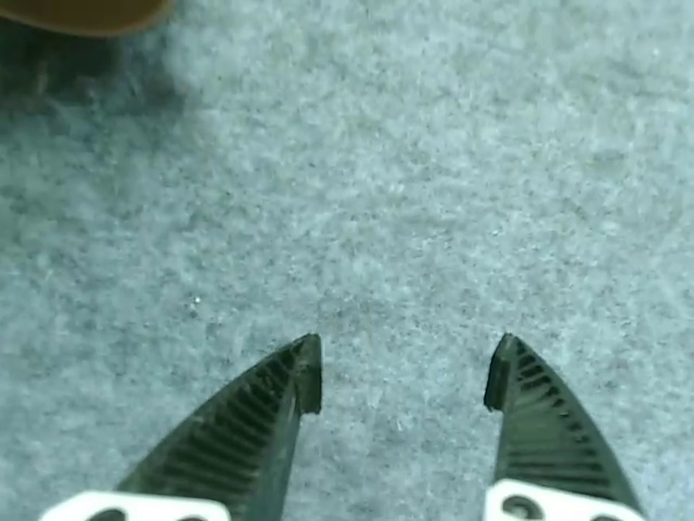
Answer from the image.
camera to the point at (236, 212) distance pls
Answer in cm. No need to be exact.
I'd say 14 cm.

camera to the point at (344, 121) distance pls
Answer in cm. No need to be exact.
I'd say 14 cm.

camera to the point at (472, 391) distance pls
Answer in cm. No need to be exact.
I'd say 14 cm.

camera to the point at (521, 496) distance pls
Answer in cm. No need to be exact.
I'd say 8 cm.

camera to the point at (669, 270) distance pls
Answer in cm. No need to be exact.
I'd say 15 cm.

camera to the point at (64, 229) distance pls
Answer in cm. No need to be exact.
I'd say 13 cm.

